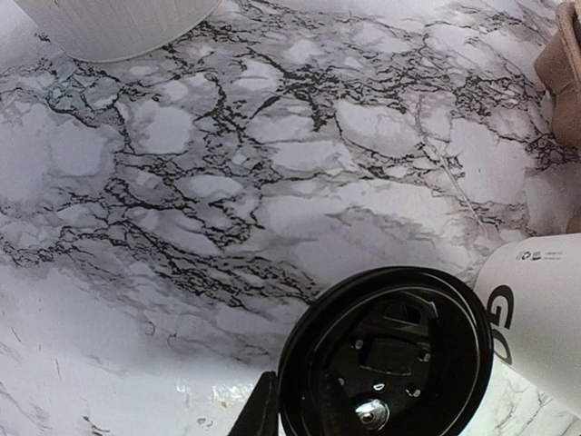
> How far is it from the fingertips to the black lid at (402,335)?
4.9 centimetres
